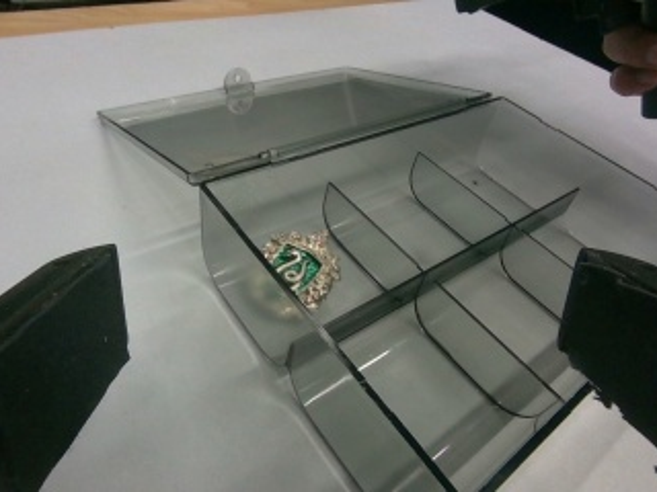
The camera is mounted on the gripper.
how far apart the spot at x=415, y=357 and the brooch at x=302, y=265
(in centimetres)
5.5 centimetres
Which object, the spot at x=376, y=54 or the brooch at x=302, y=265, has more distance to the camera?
The spot at x=376, y=54
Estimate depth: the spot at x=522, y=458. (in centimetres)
10.6 centimetres
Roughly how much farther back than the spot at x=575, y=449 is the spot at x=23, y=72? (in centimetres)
9.5 centimetres
